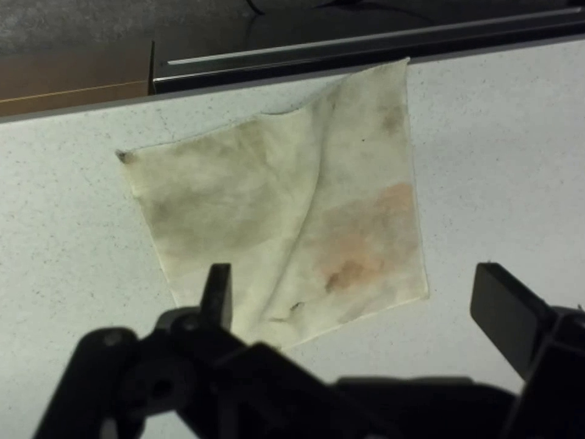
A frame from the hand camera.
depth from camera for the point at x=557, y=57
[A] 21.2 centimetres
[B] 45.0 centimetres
B
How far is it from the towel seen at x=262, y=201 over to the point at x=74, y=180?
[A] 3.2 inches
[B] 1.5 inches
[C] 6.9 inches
C
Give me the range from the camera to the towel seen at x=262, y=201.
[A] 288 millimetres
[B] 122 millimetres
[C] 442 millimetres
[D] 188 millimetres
C
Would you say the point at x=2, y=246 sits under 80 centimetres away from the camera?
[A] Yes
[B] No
A
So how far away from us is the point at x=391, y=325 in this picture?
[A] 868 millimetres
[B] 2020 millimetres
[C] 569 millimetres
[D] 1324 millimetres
C
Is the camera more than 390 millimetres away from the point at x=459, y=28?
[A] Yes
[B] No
A
